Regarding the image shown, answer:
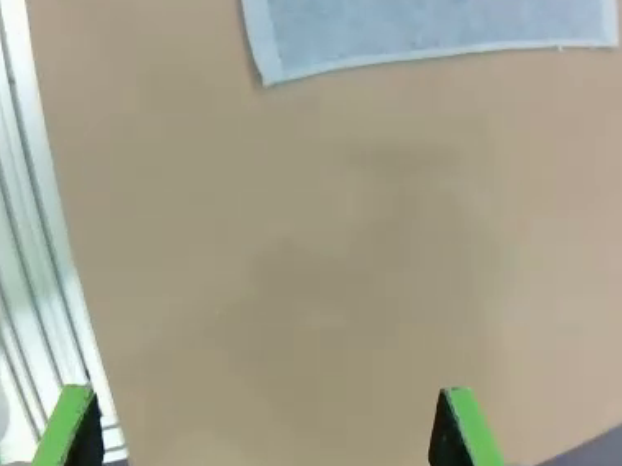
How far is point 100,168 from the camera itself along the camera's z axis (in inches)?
15.58

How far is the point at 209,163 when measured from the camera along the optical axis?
1.368 ft

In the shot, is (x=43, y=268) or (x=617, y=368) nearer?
(x=43, y=268)

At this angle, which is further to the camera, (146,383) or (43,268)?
(43,268)

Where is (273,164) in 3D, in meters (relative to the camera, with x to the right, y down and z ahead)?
(-0.027, -0.050, 0.431)

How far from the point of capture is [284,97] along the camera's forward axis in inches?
16.55

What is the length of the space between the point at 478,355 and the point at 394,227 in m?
0.160

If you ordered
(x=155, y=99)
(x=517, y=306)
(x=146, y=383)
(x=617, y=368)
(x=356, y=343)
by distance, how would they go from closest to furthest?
(x=155, y=99) → (x=146, y=383) → (x=356, y=343) → (x=517, y=306) → (x=617, y=368)

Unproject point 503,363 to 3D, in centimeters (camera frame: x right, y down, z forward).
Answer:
(18.6, 12.5, 54.5)

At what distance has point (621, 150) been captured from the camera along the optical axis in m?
0.524

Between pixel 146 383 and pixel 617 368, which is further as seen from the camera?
pixel 617 368

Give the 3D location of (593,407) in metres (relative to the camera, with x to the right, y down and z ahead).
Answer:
(0.325, 0.198, 0.611)

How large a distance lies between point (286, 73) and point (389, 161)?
106 millimetres

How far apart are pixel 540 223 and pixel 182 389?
0.342 metres

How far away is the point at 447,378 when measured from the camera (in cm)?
53.0

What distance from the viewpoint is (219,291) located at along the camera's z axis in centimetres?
44.4

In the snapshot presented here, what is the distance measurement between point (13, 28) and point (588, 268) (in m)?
0.591

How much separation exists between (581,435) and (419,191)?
1.264ft

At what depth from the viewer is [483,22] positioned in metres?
0.448

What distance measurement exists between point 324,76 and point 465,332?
25.9 cm

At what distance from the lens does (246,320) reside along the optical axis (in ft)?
1.501

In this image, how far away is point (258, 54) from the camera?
406 millimetres

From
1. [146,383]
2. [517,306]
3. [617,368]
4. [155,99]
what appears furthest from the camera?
[617,368]
